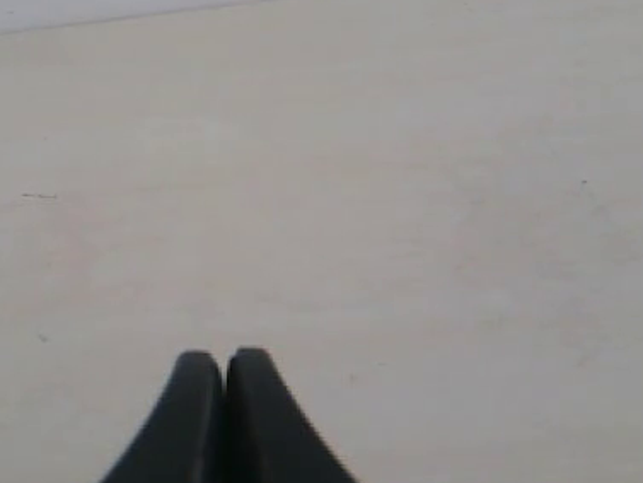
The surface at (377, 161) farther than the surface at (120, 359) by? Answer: Around 4.3in.
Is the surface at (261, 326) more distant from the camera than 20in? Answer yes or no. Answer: No.
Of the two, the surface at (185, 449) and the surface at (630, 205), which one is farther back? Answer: The surface at (630, 205).
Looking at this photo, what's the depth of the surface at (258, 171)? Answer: Around 18.5in.
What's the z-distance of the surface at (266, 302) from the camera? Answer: Around 15.2in.
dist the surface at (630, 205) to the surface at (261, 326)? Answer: Around 7.5in.
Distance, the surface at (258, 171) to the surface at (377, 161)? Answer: Around 2.6in.
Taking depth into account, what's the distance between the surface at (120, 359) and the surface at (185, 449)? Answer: Around 11.2in.
